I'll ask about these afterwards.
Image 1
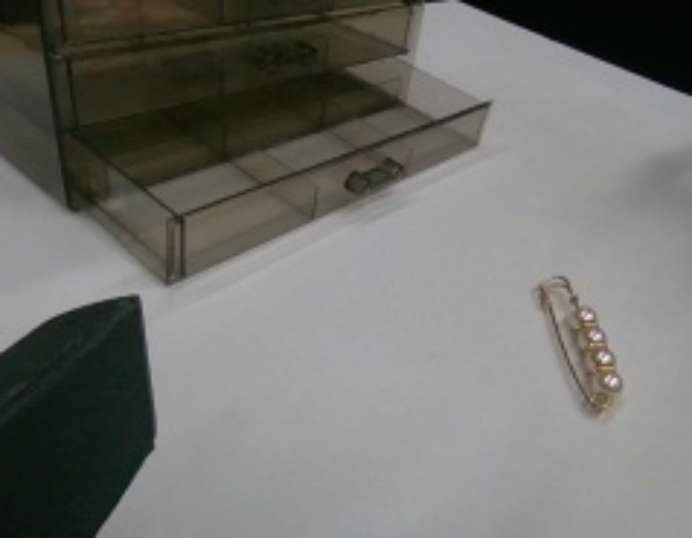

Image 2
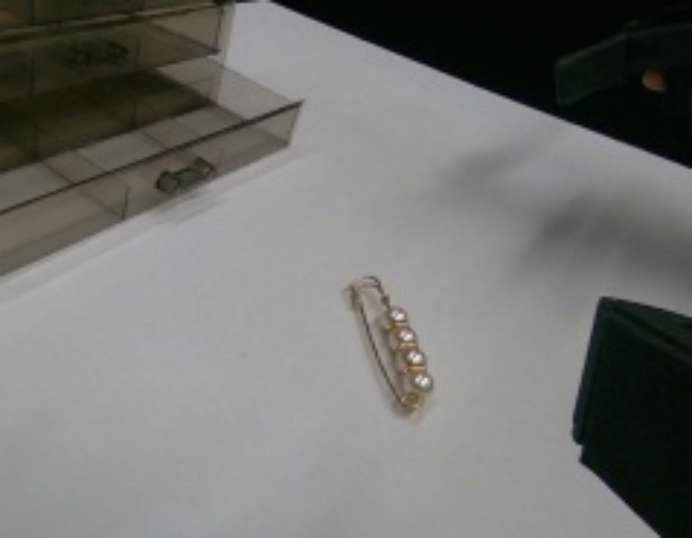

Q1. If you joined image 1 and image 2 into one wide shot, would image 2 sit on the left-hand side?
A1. No.

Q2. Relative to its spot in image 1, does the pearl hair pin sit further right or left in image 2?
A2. Left.

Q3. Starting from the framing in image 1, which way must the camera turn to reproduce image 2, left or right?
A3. Right.

